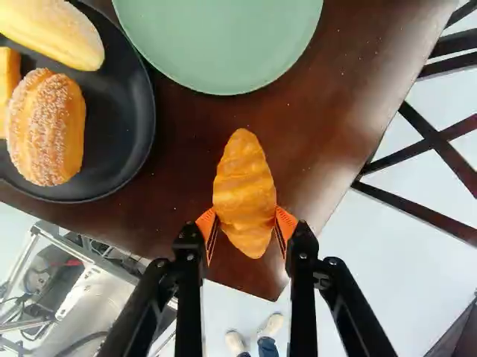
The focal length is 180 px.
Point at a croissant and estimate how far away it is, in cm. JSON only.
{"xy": [244, 187], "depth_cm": 15.9}
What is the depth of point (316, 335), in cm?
8.1
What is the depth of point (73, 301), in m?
0.499
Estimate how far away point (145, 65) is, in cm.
23.7
